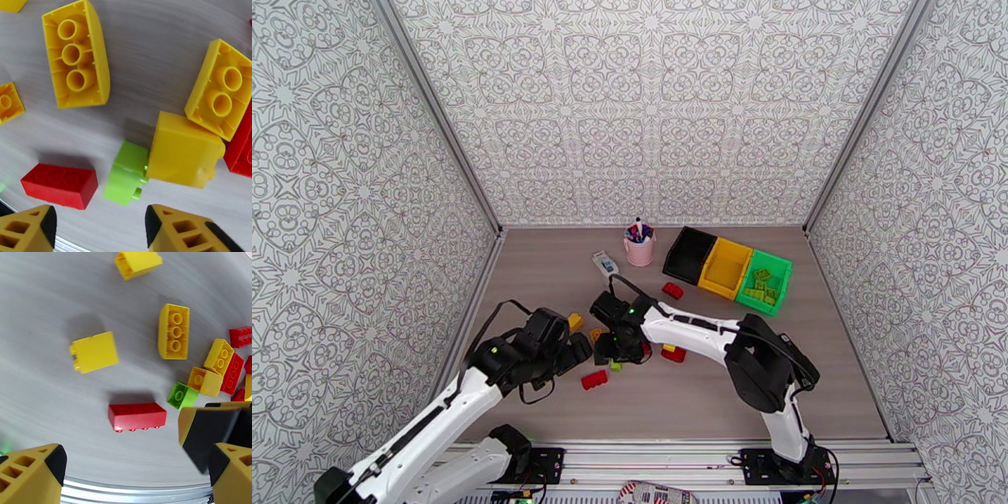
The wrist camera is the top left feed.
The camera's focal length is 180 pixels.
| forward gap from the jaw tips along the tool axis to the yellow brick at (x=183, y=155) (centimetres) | 1.0 |
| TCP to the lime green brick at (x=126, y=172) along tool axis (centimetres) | 1.9 |
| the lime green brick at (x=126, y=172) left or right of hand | right |
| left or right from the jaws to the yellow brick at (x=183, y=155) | right |
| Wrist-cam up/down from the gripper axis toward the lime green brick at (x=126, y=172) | up |
